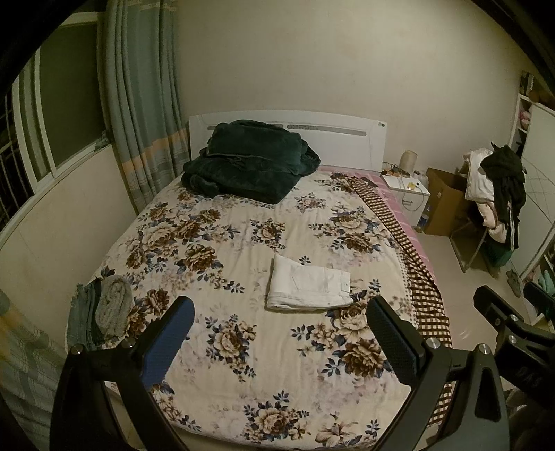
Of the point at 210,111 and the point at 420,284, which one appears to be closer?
the point at 420,284

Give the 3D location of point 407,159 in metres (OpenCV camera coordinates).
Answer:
(1.245, -0.763, 1.753)

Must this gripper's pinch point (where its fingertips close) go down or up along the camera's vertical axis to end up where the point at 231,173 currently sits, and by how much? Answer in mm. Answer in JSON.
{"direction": "up", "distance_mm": 445}

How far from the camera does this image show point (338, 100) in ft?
5.018

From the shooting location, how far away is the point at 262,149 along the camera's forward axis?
1438 millimetres

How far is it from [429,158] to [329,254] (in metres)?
1.795

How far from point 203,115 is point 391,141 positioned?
5.858 ft

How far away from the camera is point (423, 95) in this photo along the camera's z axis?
1.333 m

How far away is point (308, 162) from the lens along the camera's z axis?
1.630 m

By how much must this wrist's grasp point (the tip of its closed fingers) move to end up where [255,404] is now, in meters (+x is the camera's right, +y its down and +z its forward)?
(-0.079, 0.479, 0.369)

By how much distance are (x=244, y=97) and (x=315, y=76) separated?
0.642 metres

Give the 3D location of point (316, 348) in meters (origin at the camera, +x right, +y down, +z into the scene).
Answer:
(0.120, 0.378, 0.644)

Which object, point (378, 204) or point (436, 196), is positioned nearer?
point (378, 204)

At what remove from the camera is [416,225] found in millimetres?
1862

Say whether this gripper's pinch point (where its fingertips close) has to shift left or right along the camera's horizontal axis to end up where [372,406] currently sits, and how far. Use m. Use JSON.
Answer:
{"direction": "right", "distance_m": 0.291}

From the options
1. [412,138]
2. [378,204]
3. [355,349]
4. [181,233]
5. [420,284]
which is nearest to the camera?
[355,349]

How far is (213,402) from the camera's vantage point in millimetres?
493

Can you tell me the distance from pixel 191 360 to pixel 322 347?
1.480 feet

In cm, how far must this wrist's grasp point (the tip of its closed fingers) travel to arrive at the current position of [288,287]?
68.7

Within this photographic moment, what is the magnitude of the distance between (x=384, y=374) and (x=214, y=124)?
2.118 meters

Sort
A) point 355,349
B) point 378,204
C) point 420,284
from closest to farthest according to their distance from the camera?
1. point 355,349
2. point 420,284
3. point 378,204

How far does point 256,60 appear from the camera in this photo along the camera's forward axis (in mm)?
1336

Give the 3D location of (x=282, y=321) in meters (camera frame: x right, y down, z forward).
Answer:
(0.005, 0.303, 0.724)

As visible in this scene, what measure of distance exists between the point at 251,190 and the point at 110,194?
1.017 meters

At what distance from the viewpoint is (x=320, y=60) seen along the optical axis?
1.307 m

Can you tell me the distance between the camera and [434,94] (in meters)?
1.291

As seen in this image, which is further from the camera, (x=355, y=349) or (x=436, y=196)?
(x=436, y=196)
